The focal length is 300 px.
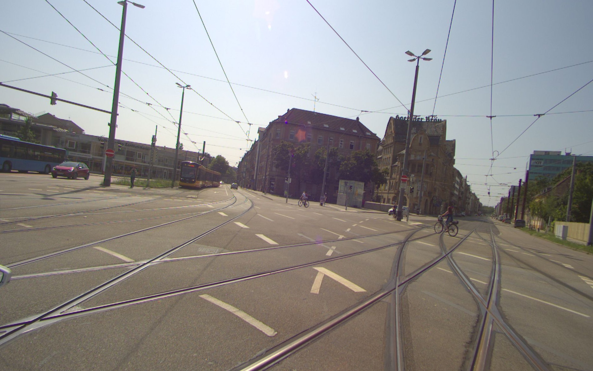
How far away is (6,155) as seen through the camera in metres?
25.8

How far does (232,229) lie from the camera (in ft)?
33.0

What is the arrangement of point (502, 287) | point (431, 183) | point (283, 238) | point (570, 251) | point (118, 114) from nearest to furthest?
point (502, 287) → point (283, 238) → point (570, 251) → point (118, 114) → point (431, 183)

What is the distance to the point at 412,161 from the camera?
74.1 metres

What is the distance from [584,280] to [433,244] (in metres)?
4.82

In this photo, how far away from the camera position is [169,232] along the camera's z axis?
805cm

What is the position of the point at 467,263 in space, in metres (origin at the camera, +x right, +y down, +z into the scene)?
(5.06, 2.01, 9.08)

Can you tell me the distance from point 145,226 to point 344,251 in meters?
5.65

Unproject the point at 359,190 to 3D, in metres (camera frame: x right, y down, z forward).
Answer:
(10.31, -0.50, 50.91)

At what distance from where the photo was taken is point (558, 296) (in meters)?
6.40

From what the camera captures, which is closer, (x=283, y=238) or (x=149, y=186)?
(x=283, y=238)

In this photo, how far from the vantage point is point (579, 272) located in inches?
411

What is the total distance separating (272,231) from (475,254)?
7.63 metres

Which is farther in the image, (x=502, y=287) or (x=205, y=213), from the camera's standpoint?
(x=205, y=213)

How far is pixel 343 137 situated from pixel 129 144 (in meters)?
48.2

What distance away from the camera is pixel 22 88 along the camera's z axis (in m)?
21.5

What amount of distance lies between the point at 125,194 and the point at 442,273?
1801 centimetres

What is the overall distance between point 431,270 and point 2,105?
8077 centimetres

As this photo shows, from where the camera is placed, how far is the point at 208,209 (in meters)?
15.9

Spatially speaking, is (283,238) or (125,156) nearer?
(283,238)

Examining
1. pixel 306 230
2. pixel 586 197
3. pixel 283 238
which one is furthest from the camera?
pixel 586 197

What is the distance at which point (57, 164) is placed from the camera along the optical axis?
3310 centimetres

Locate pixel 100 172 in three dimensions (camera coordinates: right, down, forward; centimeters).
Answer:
(-4176, -428, 6439)
